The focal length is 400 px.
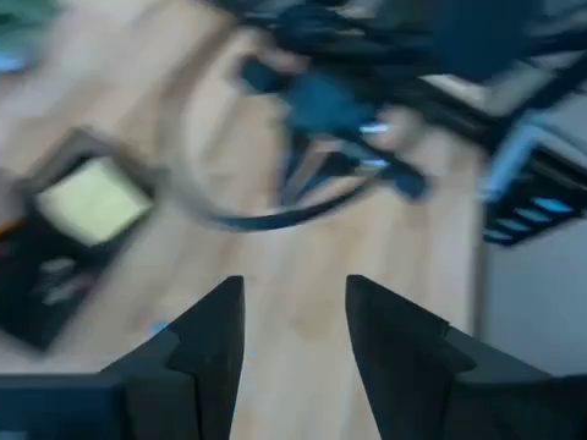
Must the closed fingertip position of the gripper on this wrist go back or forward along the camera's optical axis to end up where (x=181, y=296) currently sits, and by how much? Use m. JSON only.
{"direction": "forward", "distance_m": 0.296}

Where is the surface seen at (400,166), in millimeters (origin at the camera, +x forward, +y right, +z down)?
(292, 76, -38)

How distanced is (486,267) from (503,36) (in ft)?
1.406

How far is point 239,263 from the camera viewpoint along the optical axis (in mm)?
446

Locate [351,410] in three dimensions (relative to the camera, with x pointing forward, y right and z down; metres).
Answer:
(0.422, 0.061, 0.201)

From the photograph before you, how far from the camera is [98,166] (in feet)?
1.414

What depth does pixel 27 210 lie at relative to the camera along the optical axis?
0.381 m

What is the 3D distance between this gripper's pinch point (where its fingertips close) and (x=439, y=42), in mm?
187

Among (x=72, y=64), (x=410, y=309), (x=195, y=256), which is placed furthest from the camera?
(x=72, y=64)

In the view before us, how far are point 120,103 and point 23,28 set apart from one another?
0.124 meters

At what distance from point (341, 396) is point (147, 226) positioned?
0.278 metres

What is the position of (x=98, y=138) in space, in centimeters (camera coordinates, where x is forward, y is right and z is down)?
(44.7, -22.9, -9.6)

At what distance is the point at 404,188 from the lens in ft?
0.957

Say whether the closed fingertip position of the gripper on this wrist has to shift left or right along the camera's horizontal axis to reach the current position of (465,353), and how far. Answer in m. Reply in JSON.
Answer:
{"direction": "right", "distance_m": 0.027}

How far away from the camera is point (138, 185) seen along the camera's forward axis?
0.441 meters

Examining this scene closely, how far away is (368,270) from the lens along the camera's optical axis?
506 millimetres

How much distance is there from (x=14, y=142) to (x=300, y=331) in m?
0.377

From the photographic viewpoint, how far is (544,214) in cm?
77.5

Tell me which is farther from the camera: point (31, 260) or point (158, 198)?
point (158, 198)

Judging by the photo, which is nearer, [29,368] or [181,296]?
[29,368]

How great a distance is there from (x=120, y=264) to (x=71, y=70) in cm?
26.5

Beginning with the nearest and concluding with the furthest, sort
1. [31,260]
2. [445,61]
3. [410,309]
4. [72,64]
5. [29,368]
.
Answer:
[410,309] → [445,61] → [29,368] → [31,260] → [72,64]

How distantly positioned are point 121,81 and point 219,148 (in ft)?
0.504

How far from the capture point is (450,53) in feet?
0.747

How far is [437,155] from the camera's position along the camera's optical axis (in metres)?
0.650

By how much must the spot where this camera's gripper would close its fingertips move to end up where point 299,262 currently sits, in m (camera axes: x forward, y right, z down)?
(0.366, 0.005, 0.030)
